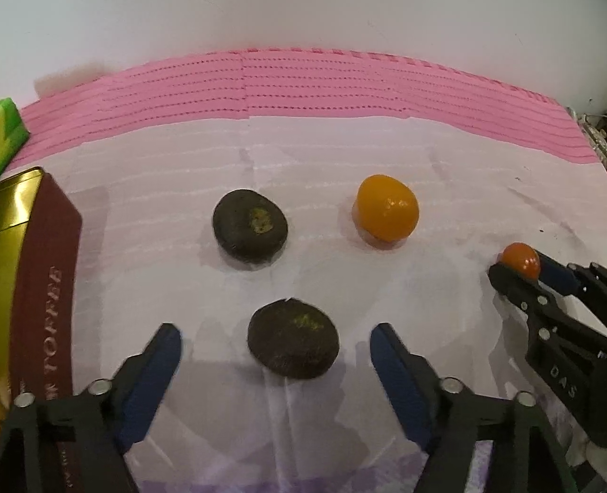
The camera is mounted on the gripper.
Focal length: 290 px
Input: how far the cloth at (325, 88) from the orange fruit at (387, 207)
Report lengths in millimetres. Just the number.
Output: 169
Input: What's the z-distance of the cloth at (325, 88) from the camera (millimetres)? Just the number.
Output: 254
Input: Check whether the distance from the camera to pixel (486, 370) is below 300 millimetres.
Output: yes
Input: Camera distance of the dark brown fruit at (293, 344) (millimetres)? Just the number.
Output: 112
